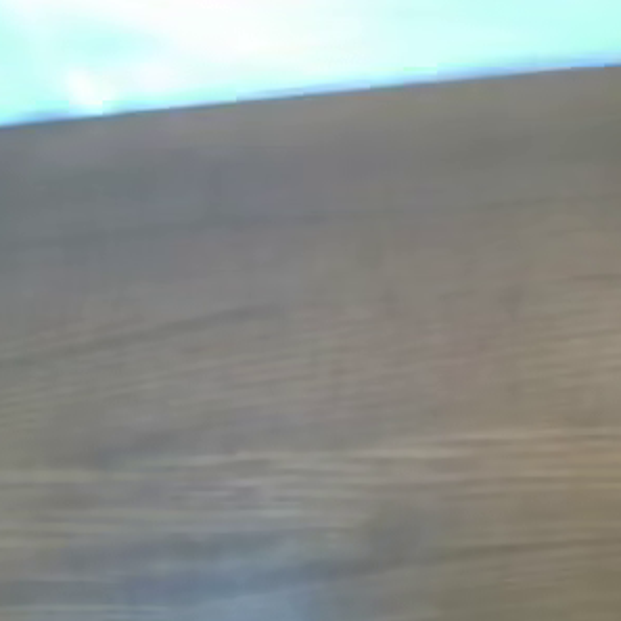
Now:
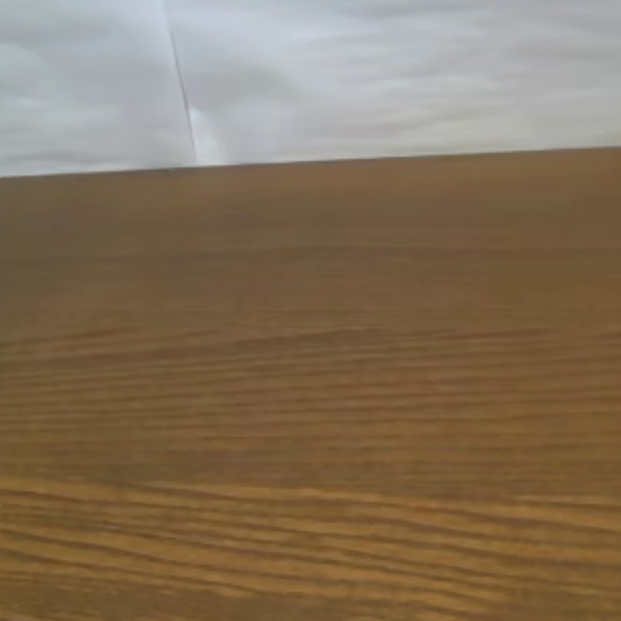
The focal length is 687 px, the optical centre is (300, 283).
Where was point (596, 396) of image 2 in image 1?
[434, 351]
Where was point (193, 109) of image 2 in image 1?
[67, 61]
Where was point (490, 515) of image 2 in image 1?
[365, 458]
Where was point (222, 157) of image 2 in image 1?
[102, 106]
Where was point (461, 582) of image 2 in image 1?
[349, 509]
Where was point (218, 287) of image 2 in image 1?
[135, 267]
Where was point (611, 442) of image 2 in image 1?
[442, 390]
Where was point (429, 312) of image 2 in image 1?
[312, 281]
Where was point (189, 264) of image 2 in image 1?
[104, 242]
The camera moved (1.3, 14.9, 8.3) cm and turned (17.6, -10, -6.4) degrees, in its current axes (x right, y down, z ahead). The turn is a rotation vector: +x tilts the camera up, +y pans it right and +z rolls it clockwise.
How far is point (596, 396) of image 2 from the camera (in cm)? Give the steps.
Match in image 1: (434, 351)
Lens distortion: small
Without the rotation = (434, 351) rotated by (-17.6, 10, 6.4) degrees = (561, 613)
Disparity in y = 613 - 396 = 217 px
Pixels from centre = 613 - 283 = 330 px
Depth = (focal length · move down - pixels from centre · move ahead) / disparity = (687 · 14.9 - 330 · 8.3) / 217 = (10236.3 - 2739) / 217 = 7497.3 / 217 = 34.5 cm
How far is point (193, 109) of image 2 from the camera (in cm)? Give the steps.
Match in image 1: (67, 61)
Lens distortion: small
Without the rotation = (67, 61) rotated by (-17.6, 10, 6.4) degrees = (216, 268)
Disparity in y = 268 - 109 = 159 px
Pixels from centre = 268 - 283 = -15 px
Depth = (focal length · move down - pixels from centre · move ahead) / disparity = (687 · 14.9 - (-15) · 8.3) / 159 = (10236.3 - (-124.5)) / 159 = 10360.8 / 159 = 65.2 cm
